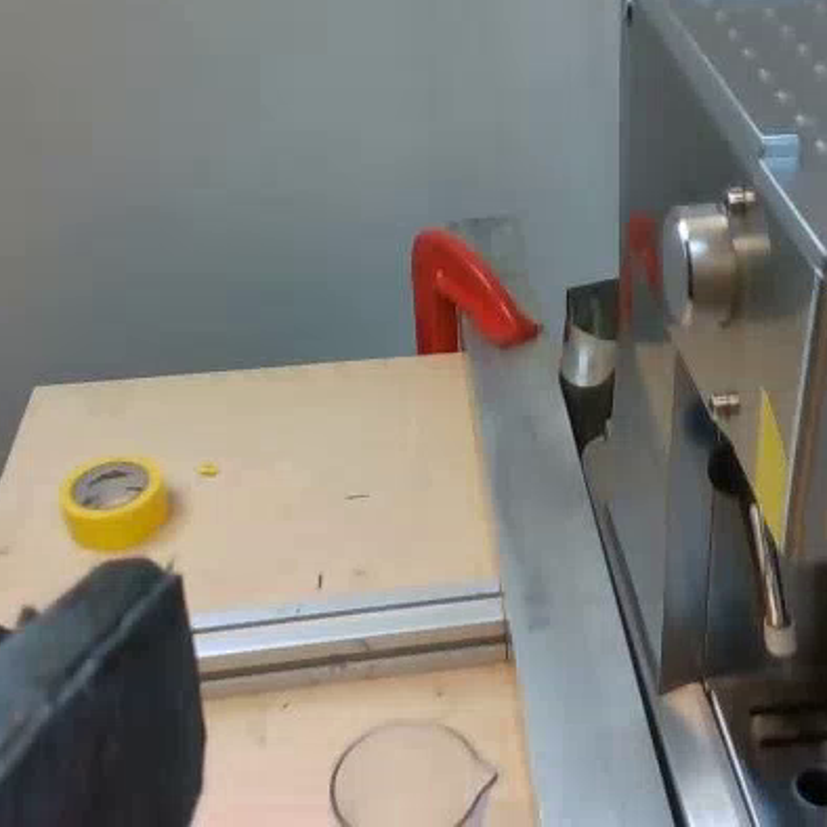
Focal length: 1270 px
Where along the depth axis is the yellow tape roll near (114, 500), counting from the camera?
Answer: about 69.7 cm
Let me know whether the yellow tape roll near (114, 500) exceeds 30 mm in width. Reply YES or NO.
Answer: YES
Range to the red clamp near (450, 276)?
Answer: about 79.3 cm
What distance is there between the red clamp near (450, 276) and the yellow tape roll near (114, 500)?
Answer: about 24.0 cm
